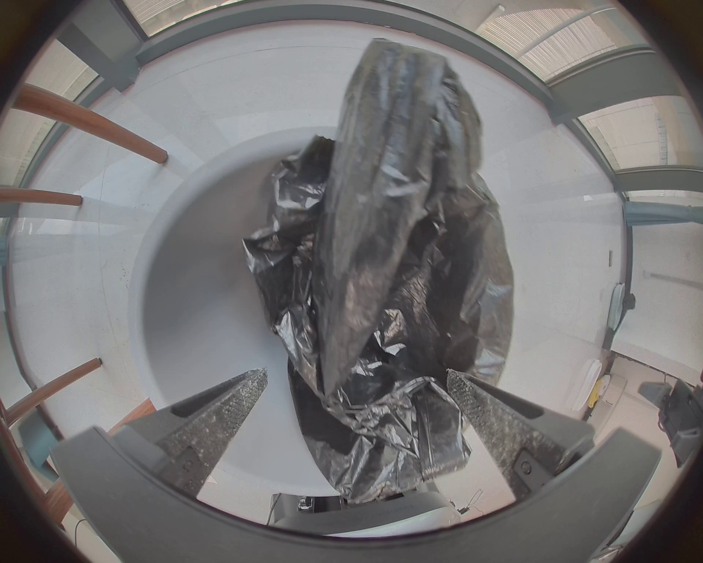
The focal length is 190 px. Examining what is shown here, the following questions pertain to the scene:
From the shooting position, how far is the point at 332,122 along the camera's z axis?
311 mm
